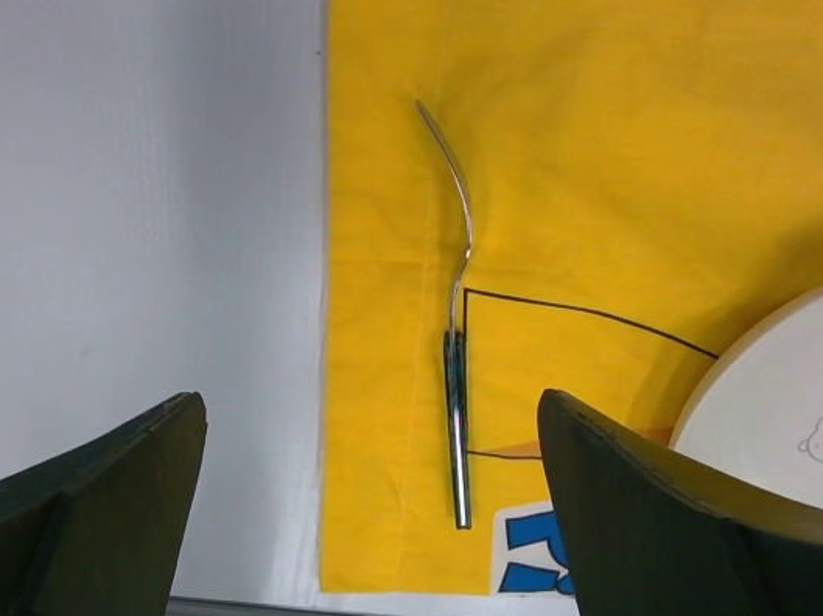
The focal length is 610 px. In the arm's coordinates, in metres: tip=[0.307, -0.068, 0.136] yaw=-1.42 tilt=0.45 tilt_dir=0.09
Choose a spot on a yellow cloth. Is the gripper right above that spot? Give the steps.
Yellow cloth: at (643, 109)
Going straight down, the gripper lands at: (364, 257)
Gap right in the image: about 0.108 m
Gap up in the image: about 0.058 m
Image right, in the arm's axes = (cos(yaw), sin(yaw)) = (cos(-1.42), sin(-1.42)) = (0.150, -0.989)
Image up, in the arm's axes = (-sin(yaw), cos(yaw)) = (0.989, 0.150)
Move = gap right * image right + gap up * image up = 0.108 * (0.150, -0.989) + 0.058 * (0.989, 0.150) = (0.074, -0.098) m
Goal = tip + move = (0.307, -0.068) + (0.074, -0.098) = (0.381, -0.166) m
Length of the move = sqrt(0.074^2 + (-0.098)^2) = 0.123 m
Lined up (within 0.02 m)? 0.123 >= 0.02, so no
